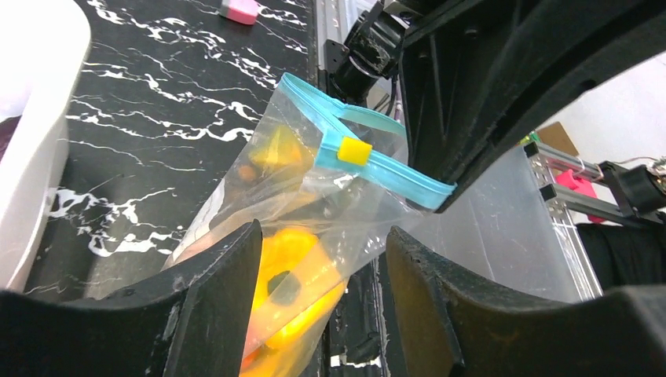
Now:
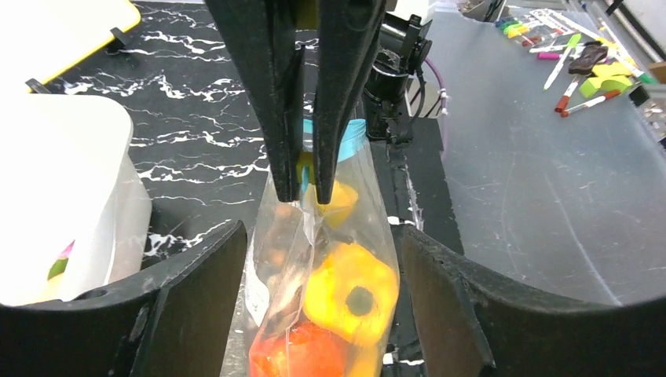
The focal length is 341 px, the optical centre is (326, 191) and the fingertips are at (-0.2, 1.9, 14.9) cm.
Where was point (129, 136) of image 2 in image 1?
[88, 51]
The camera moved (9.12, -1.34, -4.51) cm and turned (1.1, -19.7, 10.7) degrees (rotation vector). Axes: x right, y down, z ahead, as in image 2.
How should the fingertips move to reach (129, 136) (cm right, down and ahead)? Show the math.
Same point in image 1: (88, 51)
Lens distortion: small
Corrected for the turn = (88, 51) rotated by (-1.1, 19.7, -10.7) degrees = (217, 109)
Disparity in x = 217 − 129 = 88 px
Pixels from centre = 217 − 326 = -109 px
Depth = (focal length × move right − pixels from centre × move ahead) ÷ disparity = (341 × 9.12 − (-109) × (-4.51)) ÷ 88 = (3109.92 − 491.59) ÷ 88 = 2618.33 ÷ 88 = 29.8 cm
Right of the camera ≈ -17.4 cm
Down from the camera ≈ -4.9 cm
From the fingertips = (right, down, depth) − fingertips = (-17.4, -4.9, 29.8) − (-0.2, 1.9, 14.9) = (-17.2, -6.8, 14.9) cm
Would closing now pinch that exact spot? no
